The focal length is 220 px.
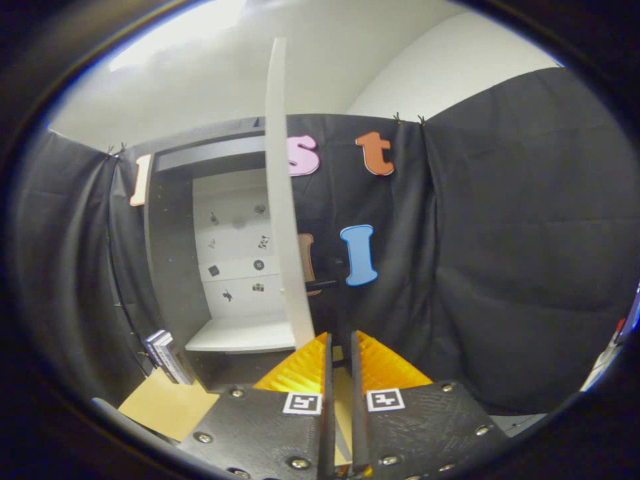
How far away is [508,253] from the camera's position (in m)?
0.531

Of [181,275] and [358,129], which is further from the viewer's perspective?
[358,129]

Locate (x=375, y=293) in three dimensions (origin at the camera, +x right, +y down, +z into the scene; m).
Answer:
(0.224, 0.250, 0.855)

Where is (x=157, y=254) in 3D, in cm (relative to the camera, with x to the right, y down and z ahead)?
(-42.1, 3.6, 44.5)

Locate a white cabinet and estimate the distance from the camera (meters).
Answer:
(175, 266), 0.536 meters

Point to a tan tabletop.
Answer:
[165,403]

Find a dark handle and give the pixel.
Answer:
(322, 285)

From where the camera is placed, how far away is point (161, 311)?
1.323 feet

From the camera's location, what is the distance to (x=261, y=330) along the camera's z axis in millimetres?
567

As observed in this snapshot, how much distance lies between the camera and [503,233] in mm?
548

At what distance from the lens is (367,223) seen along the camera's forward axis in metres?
0.854

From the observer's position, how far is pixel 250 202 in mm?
773

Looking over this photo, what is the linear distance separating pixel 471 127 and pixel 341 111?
171.6cm

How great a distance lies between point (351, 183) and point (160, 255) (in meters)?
0.730

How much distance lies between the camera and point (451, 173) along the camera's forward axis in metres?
0.759

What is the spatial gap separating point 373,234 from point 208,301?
2.335 ft

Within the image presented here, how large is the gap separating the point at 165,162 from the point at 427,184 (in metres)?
0.978

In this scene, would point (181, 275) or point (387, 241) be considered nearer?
point (181, 275)

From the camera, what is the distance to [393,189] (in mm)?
880

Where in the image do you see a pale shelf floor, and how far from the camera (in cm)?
[239, 337], 52.2 cm

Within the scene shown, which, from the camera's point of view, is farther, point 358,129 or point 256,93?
point 256,93
